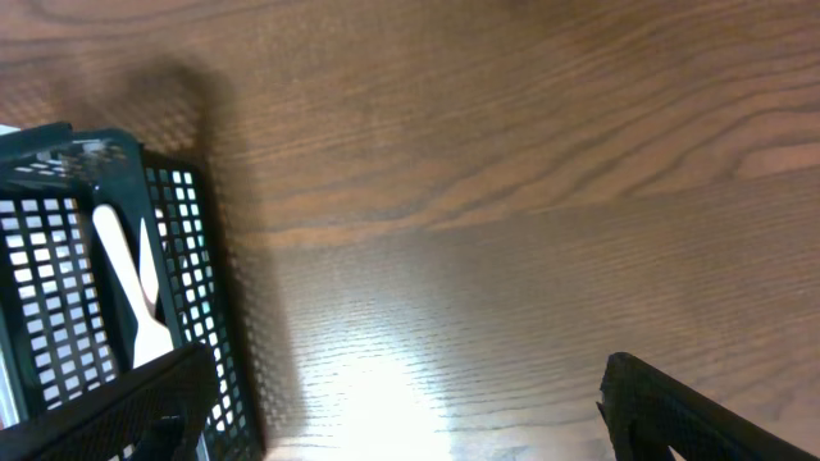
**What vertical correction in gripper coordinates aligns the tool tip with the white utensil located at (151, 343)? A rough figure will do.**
down by 153 millimeters

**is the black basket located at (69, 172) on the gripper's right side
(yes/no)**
no

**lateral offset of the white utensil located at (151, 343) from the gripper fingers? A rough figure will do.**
left by 208 millimeters

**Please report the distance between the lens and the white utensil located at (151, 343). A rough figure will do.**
335 millimeters

